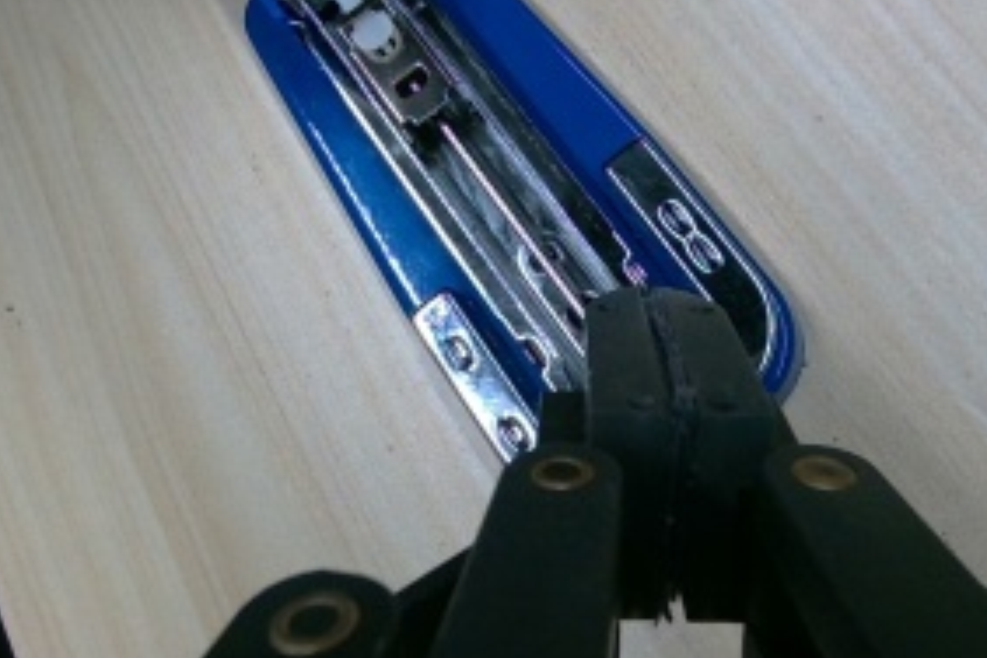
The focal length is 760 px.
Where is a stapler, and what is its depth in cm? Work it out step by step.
Location: (526, 211)
Edge pixels: (358, 228), (587, 73)
Size in the image = sqrt((587 - 358)**2 + (228 - 73)**2) = 277 px
Real size ~ 5.4 cm
Distance from the camera = focal length * real size / size in the image = 760 * 5.4 / 277 = 14.8 cm
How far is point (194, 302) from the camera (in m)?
0.165
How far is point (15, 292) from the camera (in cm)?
17.6
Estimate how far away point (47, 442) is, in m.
0.167
